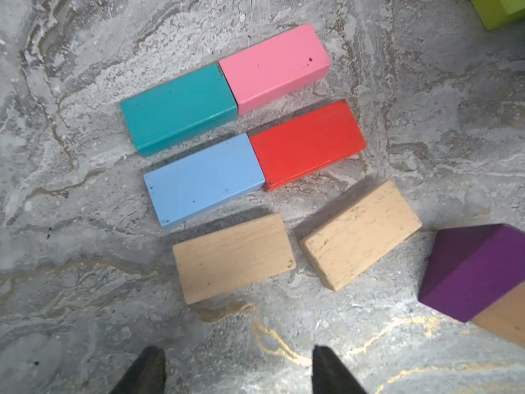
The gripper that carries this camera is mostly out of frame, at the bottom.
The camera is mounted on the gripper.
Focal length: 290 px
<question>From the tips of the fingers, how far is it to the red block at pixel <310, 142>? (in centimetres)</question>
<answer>11.0 cm in a straight line.</answer>
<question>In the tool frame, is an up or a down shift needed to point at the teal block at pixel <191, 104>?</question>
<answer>To aim directly at the teal block at pixel <191, 104>, the end effector must shift, in its own frame, up.</answer>
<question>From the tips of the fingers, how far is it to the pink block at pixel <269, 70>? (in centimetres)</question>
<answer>14.0 cm in a straight line.</answer>
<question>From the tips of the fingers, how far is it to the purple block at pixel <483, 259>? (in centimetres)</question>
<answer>12.8 cm in a straight line.</answer>
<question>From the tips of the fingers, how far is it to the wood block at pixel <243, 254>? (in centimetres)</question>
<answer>6.0 cm in a straight line.</answer>
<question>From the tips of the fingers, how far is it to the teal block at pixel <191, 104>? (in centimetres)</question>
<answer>12.2 cm in a straight line.</answer>
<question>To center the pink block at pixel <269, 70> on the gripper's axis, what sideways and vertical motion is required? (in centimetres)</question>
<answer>It's 1.7 cm to the right and 7.5 cm up in the gripper's frame.</answer>
